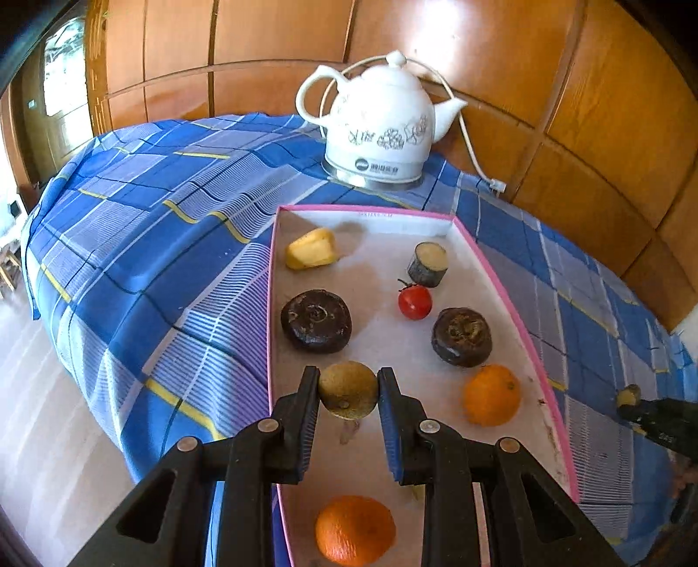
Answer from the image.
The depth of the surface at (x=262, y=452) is 6.2 centimeters.
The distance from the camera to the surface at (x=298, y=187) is 30.7 centimeters.
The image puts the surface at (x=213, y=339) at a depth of 16.1 centimeters.
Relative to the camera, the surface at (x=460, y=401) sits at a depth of 16.7 centimeters.
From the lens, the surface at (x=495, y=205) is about 38.6 centimeters away.
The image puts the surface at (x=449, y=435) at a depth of 6.8 centimeters.
